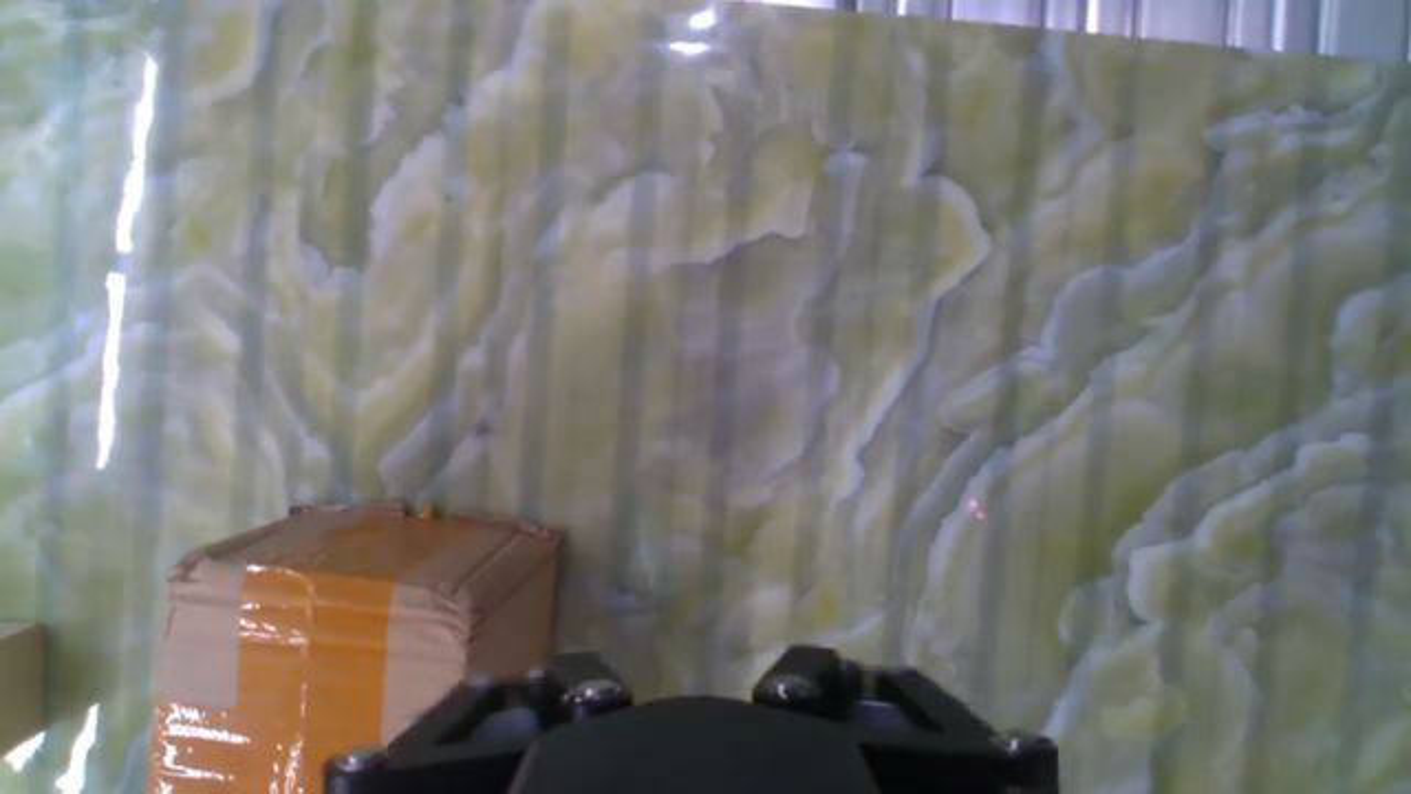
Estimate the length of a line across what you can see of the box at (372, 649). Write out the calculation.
Physical size ≈ 14.2 cm
Opposite edges: (164, 649), (550, 649)
Size in pixels = 550 − 164 = 386 px
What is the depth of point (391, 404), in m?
0.413
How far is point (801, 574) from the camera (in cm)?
41.7
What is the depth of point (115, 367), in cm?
41.1
